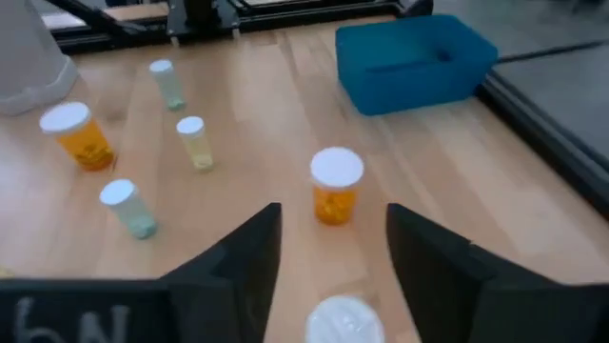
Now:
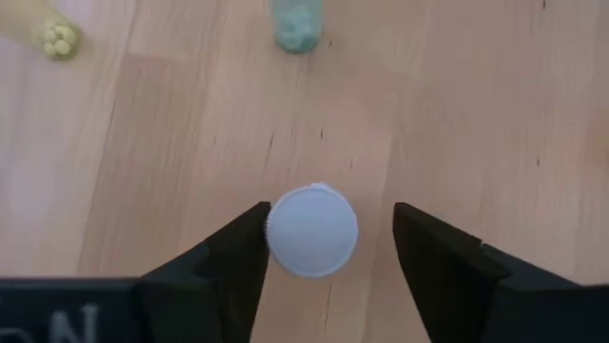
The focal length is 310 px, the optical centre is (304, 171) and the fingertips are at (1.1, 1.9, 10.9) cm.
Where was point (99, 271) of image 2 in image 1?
out of view
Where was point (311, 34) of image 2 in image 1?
[150, 226]
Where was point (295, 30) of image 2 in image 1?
[140, 227]
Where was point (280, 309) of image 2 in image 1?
out of view
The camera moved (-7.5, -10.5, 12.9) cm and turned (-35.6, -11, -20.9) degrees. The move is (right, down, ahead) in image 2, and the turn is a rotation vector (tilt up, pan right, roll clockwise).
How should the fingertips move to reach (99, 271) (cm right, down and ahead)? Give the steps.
Match in image 1: out of view, so can't triangulate
Estimated depth ≈ 14.3 cm
Right of the camera ≈ -9.6 cm
Down from the camera ≈ 4.7 cm
From the fingertips = (right, down, depth) - fingertips = (-9.6, 4.7, 14.3) - (1.1, 1.9, 10.9) = (-10.7, 2.8, 3.4) cm
Between the fingers? no
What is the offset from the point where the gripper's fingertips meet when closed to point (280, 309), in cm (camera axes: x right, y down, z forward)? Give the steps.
Match in image 1: out of view, so can't triangulate
Estimated depth ≈ 14.0 cm
Right of the camera = (x - centre x) × depth / focal length = (280 - 304) × 14.0 / 310 = -1.1 cm
Down from the camera = (y - centre y) × depth / focal length = (309 - 171) × 14.0 / 310 = 6.2 cm
From the fingertips = (right, down, depth) - fingertips = (-1.1, 6.2, 14.0) - (1.1, 1.9, 10.9) = (-2.2, 4.3, 3.1) cm
Between the fingers? no
